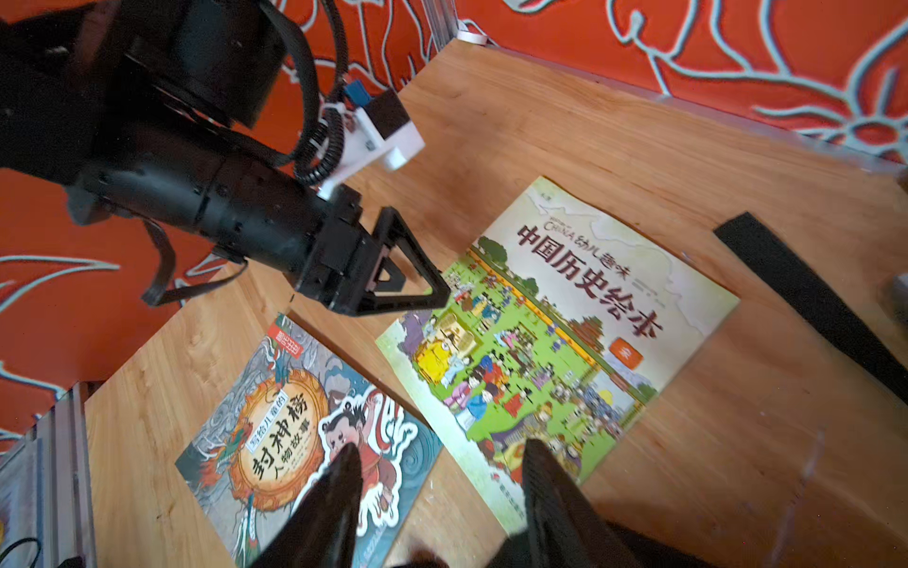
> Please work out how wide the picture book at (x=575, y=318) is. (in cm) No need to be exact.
Approx. 23 cm
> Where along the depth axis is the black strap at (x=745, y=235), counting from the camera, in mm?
Approx. 252 mm
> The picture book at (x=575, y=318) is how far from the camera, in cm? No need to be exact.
Approx. 26 cm
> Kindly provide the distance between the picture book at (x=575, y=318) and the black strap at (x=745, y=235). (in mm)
Approx. 145 mm
